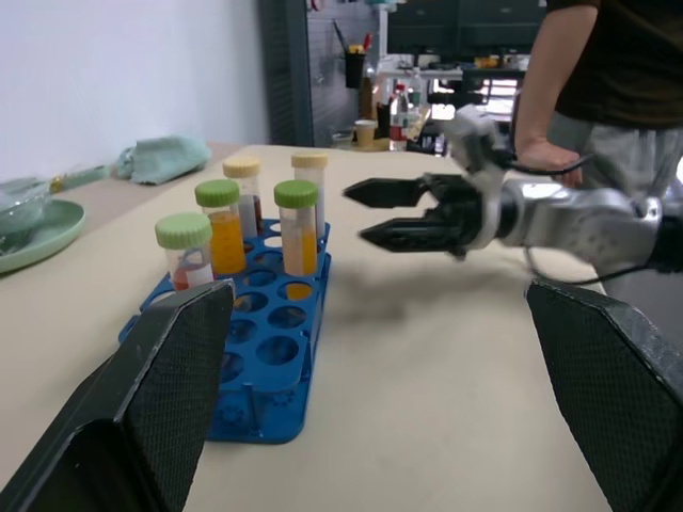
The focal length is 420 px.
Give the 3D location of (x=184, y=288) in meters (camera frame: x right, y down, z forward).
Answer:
(-0.102, 0.020, 0.278)

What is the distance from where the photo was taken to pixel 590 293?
83mm

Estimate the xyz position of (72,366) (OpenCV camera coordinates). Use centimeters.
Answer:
(-20.8, 8.4, 32.7)

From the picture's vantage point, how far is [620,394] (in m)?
0.068

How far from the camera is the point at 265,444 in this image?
0.881ft

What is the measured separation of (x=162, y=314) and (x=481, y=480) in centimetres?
23.6

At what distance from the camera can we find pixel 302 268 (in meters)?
0.343

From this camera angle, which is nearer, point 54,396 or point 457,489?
point 457,489

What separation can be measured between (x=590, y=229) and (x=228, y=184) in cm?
30.3

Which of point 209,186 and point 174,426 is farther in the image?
point 209,186

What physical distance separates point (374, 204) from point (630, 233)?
0.734ft

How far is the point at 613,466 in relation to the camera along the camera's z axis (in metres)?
0.070

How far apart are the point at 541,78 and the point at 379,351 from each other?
71.9 cm

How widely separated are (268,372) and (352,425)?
2.91 inches

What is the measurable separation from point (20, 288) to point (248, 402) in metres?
0.340

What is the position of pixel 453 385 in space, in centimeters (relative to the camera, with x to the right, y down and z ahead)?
(8.3, 9.3, 30.7)

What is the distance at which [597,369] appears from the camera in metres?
0.074

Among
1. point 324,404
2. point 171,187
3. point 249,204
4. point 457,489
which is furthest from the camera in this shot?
point 171,187

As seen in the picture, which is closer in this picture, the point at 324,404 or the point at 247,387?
the point at 247,387

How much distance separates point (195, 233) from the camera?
0.863 feet

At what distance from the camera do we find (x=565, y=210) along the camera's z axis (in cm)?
35.2

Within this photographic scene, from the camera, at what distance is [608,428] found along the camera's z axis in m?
0.071

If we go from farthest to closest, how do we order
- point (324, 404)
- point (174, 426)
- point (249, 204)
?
point (249, 204)
point (324, 404)
point (174, 426)
